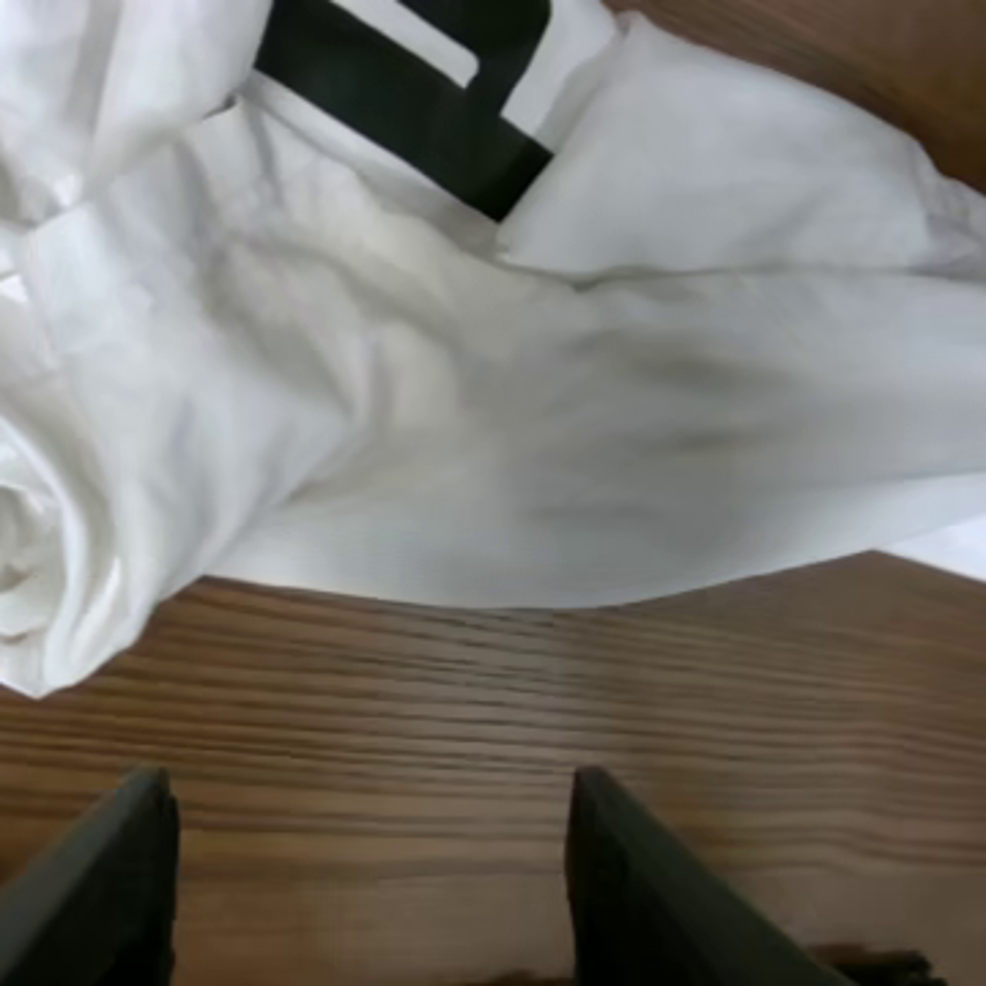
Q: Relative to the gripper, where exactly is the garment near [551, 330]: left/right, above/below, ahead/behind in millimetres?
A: right by 46 mm, up by 8 mm, forward by 159 mm
